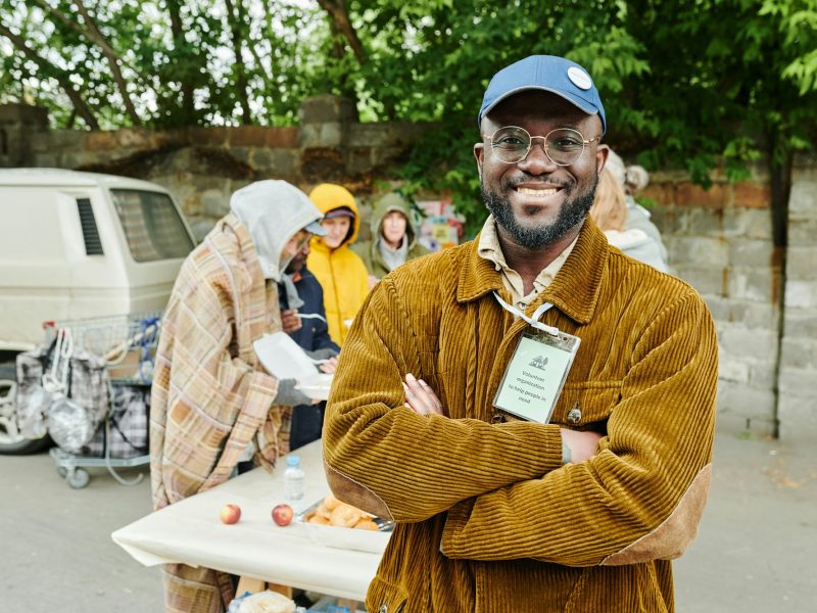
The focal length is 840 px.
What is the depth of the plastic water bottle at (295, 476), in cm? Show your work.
Edge pixels: (292, 455), (292, 503)
True size ≈ 17.2 cm
Apparent size = 503 − 455 = 48 px
Distance from the camera = focal length × true size / apparent size = 840 × 17.2 / 48 = 301.0 cm
